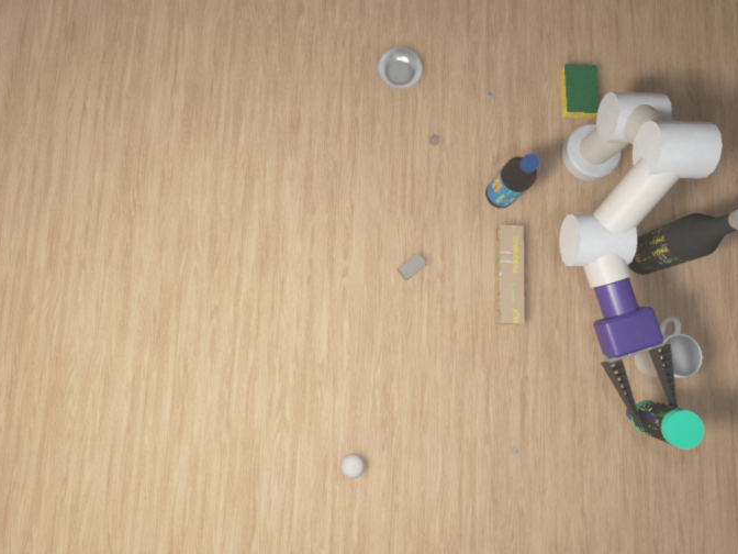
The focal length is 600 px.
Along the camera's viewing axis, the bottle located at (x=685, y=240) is 39.2 inches out.
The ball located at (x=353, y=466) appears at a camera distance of 41.3 inches.
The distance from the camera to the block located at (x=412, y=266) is 44.7 inches.
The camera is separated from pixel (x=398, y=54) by 47.7 inches.
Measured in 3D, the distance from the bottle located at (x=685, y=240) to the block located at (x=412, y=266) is 18.5 inches.
